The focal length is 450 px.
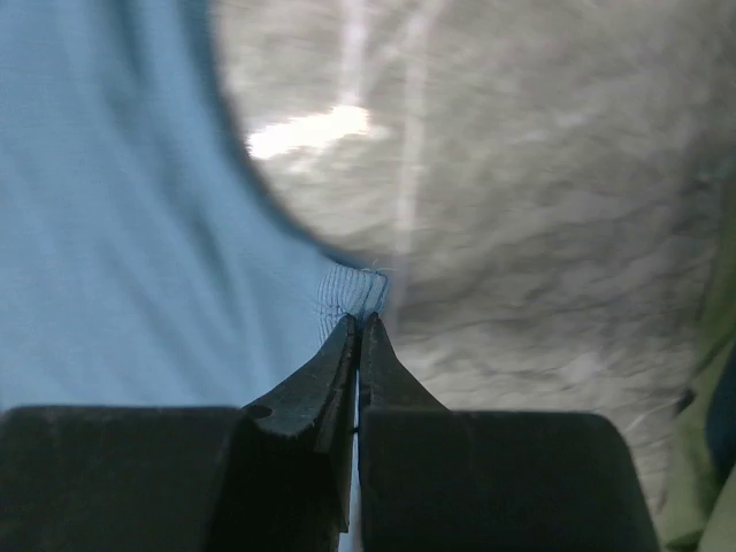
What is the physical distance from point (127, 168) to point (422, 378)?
133 millimetres

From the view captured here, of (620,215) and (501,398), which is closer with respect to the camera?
(620,215)

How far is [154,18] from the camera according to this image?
143 millimetres

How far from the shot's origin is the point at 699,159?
0.427 feet

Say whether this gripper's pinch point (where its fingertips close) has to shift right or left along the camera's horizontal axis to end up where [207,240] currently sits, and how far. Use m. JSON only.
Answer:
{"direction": "left", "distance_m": 0.057}

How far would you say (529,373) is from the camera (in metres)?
0.161

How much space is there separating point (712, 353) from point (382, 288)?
4.29 inches

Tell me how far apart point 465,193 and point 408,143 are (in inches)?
0.95

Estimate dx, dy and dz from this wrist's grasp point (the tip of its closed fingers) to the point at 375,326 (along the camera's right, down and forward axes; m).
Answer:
(0.005, -0.003, -0.014)

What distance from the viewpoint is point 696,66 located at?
123 mm

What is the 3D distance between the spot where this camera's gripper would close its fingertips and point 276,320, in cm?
3.9

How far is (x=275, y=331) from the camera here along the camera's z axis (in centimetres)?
17.3

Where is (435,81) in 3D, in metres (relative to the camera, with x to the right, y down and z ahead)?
(0.018, -0.058, 0.136)

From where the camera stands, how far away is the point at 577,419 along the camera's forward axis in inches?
1.32

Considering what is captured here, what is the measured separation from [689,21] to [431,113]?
0.072 meters

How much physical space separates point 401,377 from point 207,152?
0.354 ft

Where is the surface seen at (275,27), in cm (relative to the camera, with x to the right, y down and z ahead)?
(-3.1, -7.7, 13.9)

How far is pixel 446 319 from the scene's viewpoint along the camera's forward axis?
0.526ft

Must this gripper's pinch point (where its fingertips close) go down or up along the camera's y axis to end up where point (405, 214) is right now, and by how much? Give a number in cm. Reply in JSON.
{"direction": "up", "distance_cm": 3.8}

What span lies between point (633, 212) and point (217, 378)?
0.539ft

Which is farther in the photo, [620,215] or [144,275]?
[144,275]

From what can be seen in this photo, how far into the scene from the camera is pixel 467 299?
15.6 cm

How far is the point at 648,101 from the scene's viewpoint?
12.8 centimetres

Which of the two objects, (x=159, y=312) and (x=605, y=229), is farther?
(x=159, y=312)

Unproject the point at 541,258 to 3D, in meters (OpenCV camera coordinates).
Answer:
(0.054, -0.005, 0.148)
